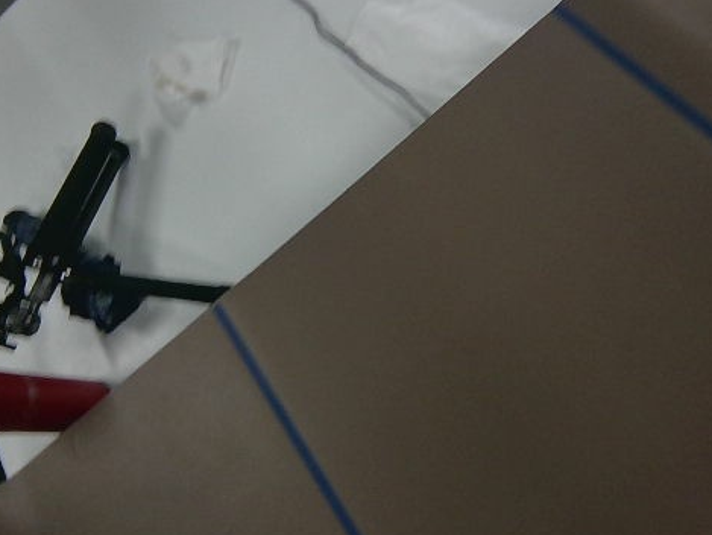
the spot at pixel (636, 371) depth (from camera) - 48 centimetres.
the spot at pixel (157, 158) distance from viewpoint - 84 centimetres.
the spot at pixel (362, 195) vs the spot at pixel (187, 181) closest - The spot at pixel (362, 195).
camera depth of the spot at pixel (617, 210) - 51 centimetres.
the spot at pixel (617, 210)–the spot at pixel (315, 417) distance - 28 centimetres.
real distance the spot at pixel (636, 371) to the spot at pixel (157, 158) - 59 centimetres.
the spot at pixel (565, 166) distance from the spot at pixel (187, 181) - 45 centimetres.
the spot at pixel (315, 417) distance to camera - 57 centimetres.
